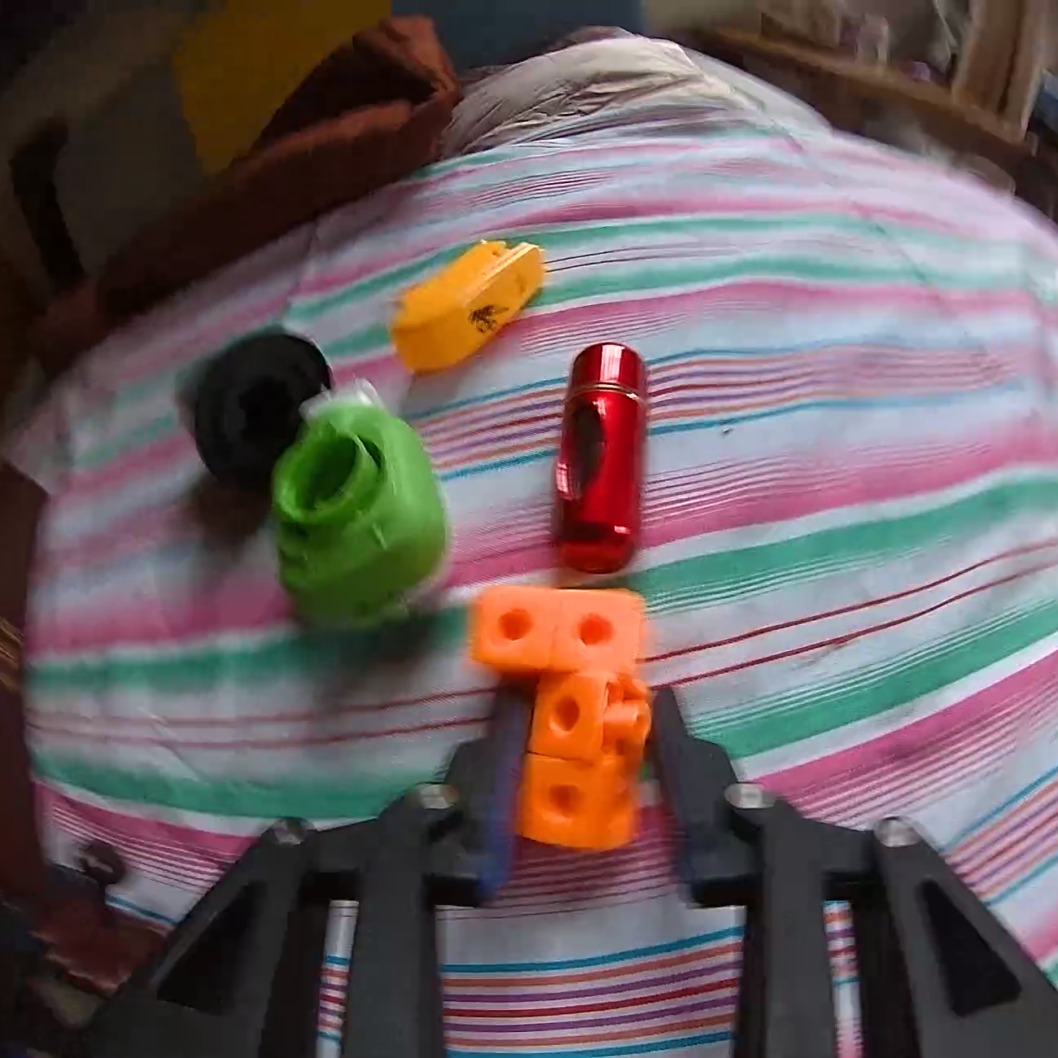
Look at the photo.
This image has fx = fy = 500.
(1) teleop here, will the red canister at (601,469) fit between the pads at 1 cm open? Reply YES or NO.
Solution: NO
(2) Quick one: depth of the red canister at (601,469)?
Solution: About 12.9 cm
